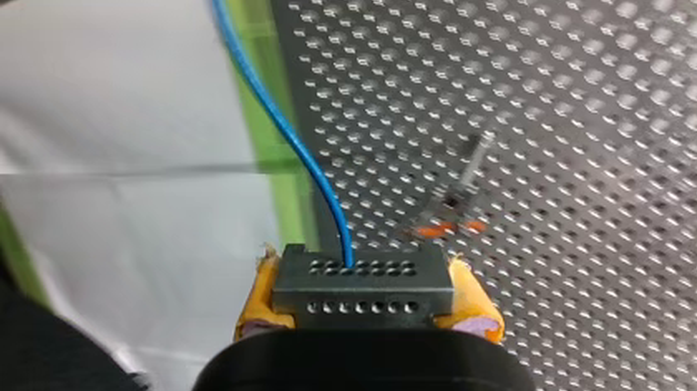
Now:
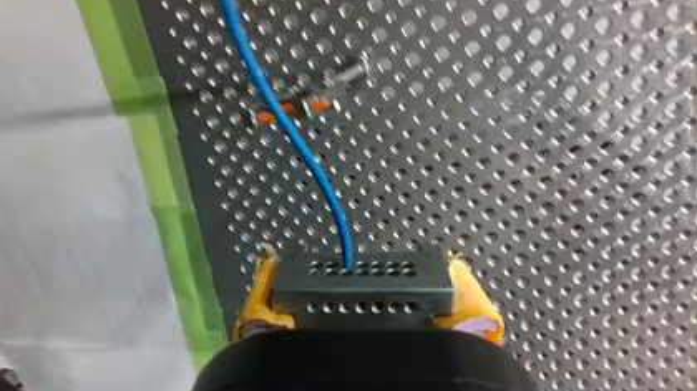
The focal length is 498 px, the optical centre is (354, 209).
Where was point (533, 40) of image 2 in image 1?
[654, 132]
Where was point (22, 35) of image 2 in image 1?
[182, 102]
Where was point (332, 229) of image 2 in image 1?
hidden
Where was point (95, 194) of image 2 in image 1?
[232, 236]
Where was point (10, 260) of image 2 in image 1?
[151, 283]
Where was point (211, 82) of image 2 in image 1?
[344, 150]
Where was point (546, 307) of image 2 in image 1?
[649, 371]
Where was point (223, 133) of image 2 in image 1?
[350, 193]
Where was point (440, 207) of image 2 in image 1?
[550, 273]
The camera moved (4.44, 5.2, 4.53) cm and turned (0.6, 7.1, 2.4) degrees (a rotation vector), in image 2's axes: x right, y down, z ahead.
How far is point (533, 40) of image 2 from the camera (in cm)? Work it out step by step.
In image 1: (654, 132)
Lens distortion: small
With the camera's turn undone = (654, 132) rotated by (-0.6, -7.1, -2.4) degrees = (572, 132)
Shift in y = 132 − 40 = 92 px
Pixels from centre = 132 − 209 = -77 px
Depth = (focal length × move down − pixels from centre × move ahead) / shift = (498 × 5.2 − (-77) × 4.53) / 92 = (2589.6 − (-348.81)) / 92 = 2938.41 / 92 = 31.9 cm
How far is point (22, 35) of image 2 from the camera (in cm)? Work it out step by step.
In image 1: (182, 102)
Lens distortion: small
With the camera's turn undone = (182, 102) rotated by (-0.6, -7.1, -2.4) degrees = (105, 111)
Shift in x = 105 − 22 = 83 px
Pixels from centre = 105 − 354 = -249 px
Depth = (focal length × move right − pixels from centre × move ahead) / shift = (498 × 4.44 − (-249) × 4.53) / 83 = (2211.12 − (-1127.97)) / 83 = 3339.09 / 83 = 40.2 cm
